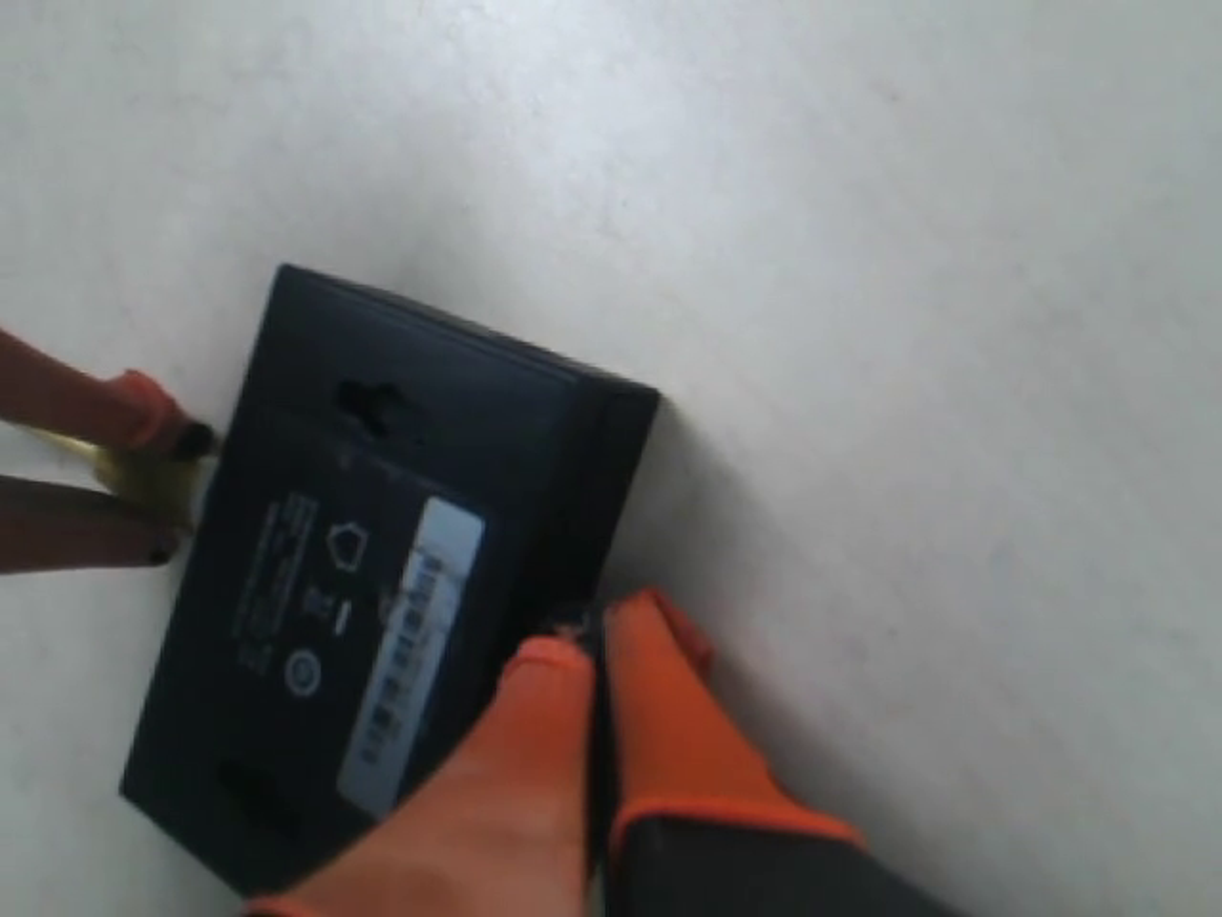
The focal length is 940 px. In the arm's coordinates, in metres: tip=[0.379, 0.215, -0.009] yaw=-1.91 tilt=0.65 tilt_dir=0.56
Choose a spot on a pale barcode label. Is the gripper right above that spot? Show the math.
Pale barcode label: pixel (422, 616)
Spot straight below the gripper: (646, 657)
Error right in the picture: about -0.014 m
Error up in the picture: about 0.009 m
Picture right, in the arm's axes = (cos(yaw), sin(yaw)) = (cos(-1.91), sin(-1.91)) = (-0.333, -0.943)
Picture up, in the arm's axes = (-sin(yaw), cos(yaw)) = (0.943, -0.333)
Move = error right * picture right + error up * picture up = -0.014 * (-0.333, -0.943) + 0.009 * (0.943, -0.333) = (0.013, 0.010) m
Target = tip + move = (0.379, 0.215) + (0.013, 0.010) = (0.392, 0.225) m
Distance to move = sqrt(0.013^2 + 0.010^2) = 0.016 m
Lined up (within 0.02 m)? 0.016 < 0.02, so yes
